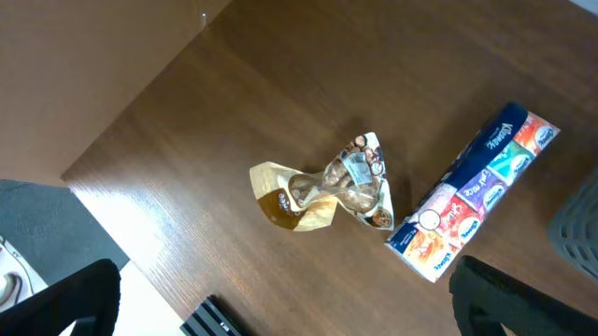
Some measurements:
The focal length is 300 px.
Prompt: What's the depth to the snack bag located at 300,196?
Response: Around 44 cm.

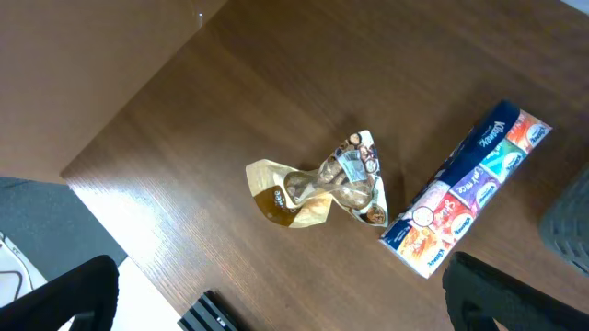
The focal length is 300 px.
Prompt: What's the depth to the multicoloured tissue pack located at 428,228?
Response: Around 39 cm.

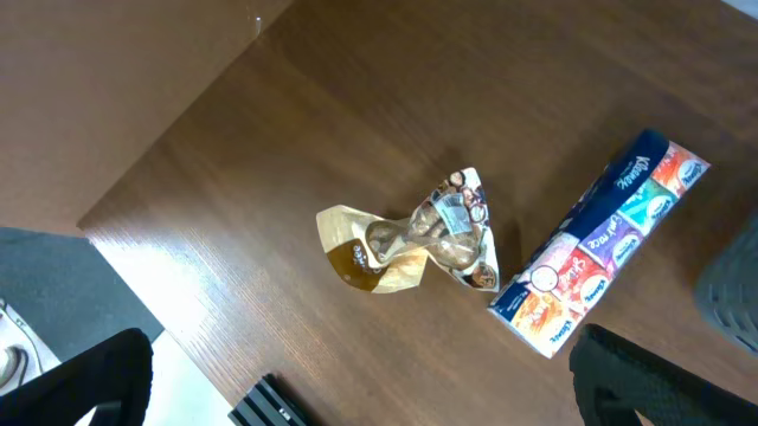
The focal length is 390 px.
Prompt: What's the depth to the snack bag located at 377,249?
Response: Around 44 cm.

